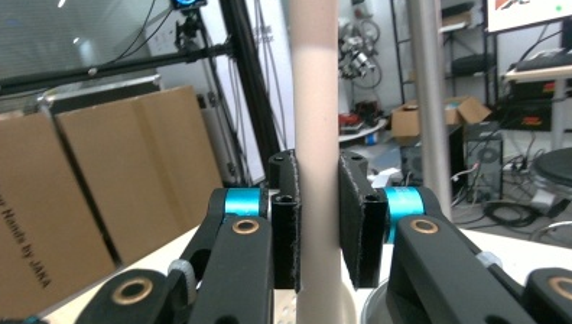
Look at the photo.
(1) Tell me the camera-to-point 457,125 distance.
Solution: About 1.71 meters.
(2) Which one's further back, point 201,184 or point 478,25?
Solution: Point 478,25.
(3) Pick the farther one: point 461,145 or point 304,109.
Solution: Point 461,145.
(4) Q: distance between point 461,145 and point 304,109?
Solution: About 1.80 meters.
